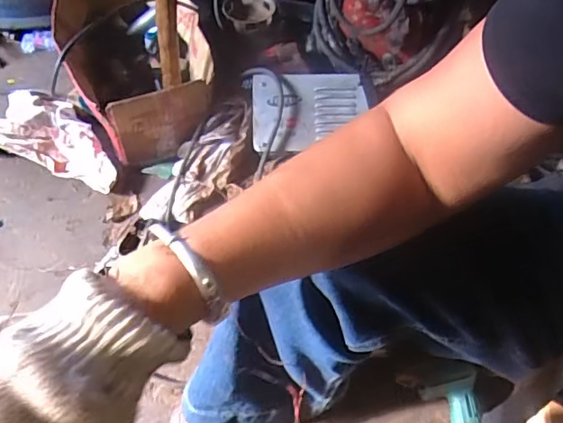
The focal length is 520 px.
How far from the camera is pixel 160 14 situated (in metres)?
0.815

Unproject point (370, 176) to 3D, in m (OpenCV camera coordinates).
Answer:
(0.053, -0.021, 0.305)

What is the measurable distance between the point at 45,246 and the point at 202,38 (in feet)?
1.493

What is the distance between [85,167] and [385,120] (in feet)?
2.507

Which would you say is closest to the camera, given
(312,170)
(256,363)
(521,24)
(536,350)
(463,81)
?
(521,24)

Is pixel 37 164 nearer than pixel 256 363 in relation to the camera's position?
No

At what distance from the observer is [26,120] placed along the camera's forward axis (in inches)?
38.03

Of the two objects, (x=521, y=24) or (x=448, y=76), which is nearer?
(x=521, y=24)

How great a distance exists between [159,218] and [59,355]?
0.706 meters

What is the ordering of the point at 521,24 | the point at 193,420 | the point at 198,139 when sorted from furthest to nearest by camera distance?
the point at 198,139, the point at 193,420, the point at 521,24

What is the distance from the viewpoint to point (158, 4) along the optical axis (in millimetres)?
797

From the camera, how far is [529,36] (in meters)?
0.228

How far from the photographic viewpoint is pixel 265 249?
0.914 feet

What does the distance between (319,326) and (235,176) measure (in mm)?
570

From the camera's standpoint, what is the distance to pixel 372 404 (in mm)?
755

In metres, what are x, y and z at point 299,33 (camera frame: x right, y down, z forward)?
(0.037, -0.372, 1.067)

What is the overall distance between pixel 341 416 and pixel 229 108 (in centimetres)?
55.7

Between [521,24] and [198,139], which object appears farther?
[198,139]

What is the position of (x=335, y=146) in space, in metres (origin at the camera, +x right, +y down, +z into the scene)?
(0.033, -0.040, 0.317)

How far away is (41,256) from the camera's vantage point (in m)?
0.881

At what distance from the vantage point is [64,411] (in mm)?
204

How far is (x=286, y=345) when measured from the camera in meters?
0.480

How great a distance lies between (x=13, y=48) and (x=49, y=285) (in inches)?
23.44
